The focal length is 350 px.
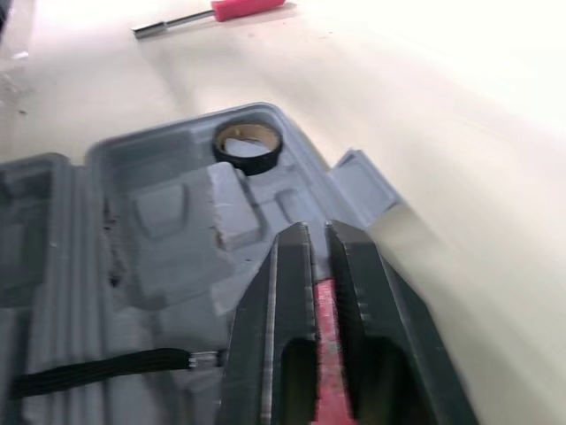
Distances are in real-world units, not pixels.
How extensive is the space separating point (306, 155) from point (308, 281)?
0.133m

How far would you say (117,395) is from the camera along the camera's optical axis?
11.8 centimetres

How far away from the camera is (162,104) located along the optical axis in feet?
0.858

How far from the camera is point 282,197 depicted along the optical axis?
18.1 cm

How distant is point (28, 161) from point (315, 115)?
17.6cm

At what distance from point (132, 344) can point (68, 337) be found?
0.025m

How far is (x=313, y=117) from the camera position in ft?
0.793

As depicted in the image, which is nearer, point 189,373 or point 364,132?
point 189,373

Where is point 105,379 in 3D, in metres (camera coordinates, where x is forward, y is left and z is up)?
(0.119, 0.061, -0.058)

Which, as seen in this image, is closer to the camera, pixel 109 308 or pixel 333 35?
pixel 109 308

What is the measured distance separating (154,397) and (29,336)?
61 millimetres

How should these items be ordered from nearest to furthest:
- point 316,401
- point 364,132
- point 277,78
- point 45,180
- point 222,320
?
point 316,401, point 222,320, point 45,180, point 364,132, point 277,78

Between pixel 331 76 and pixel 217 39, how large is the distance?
0.413 ft

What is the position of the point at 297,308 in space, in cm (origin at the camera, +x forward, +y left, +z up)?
(6.2, -0.3, -1.8)

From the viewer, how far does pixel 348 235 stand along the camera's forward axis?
0.080m

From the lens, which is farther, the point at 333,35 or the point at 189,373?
the point at 333,35

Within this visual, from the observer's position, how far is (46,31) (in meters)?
0.367

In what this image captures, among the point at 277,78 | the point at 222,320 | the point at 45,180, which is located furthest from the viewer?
the point at 277,78

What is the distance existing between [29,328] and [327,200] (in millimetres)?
139

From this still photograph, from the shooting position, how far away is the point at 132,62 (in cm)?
30.9

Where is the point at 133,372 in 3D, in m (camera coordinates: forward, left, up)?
(0.121, 0.053, -0.057)

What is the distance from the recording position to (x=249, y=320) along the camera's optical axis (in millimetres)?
63

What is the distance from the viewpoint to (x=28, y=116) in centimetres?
26.3
